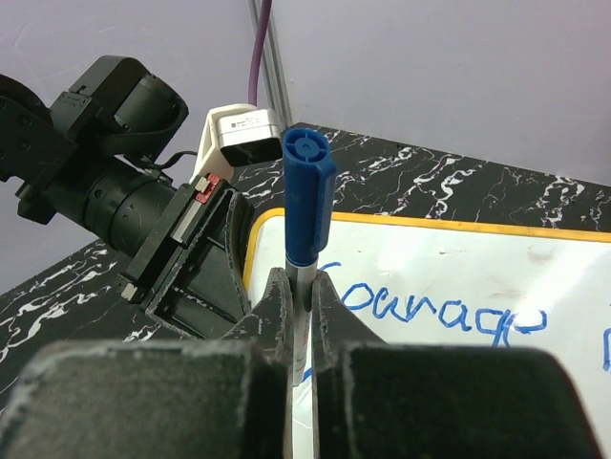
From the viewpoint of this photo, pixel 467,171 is 22 in away.
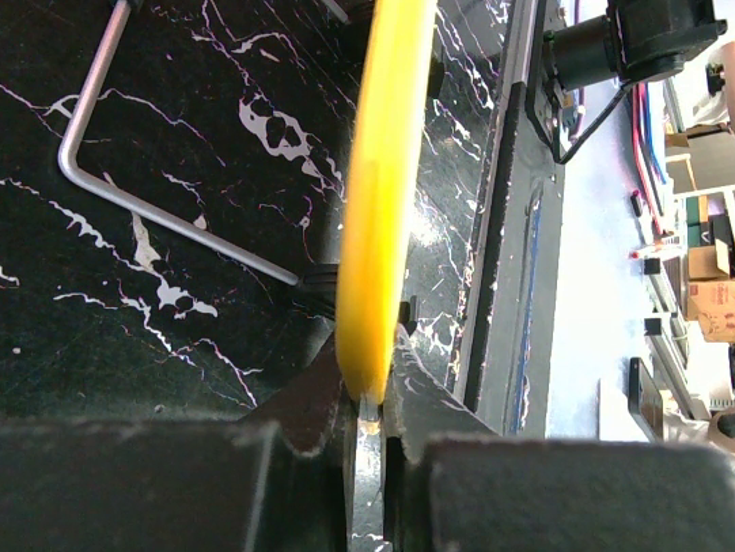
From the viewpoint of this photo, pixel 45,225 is 6 in away.
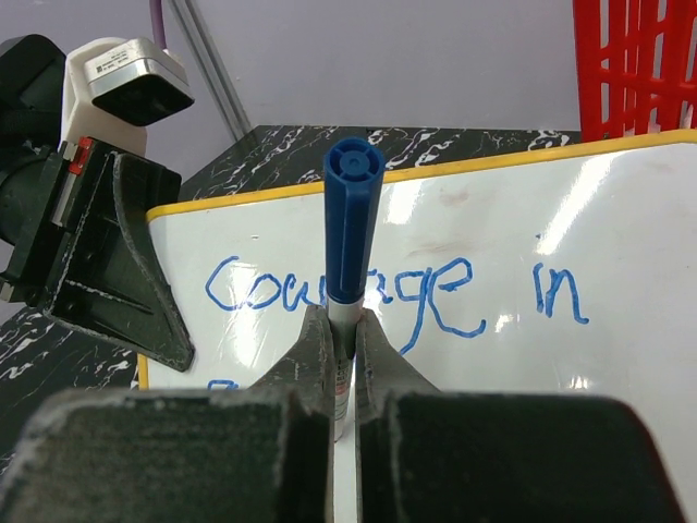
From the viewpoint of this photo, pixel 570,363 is 7 in away.
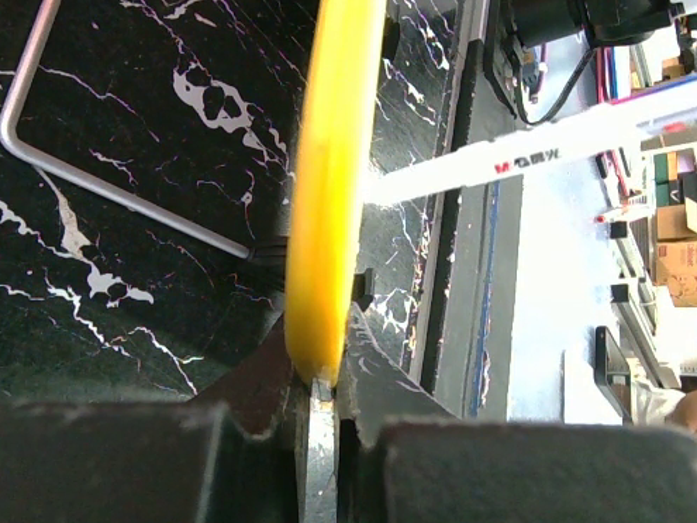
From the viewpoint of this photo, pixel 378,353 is 5 in away.
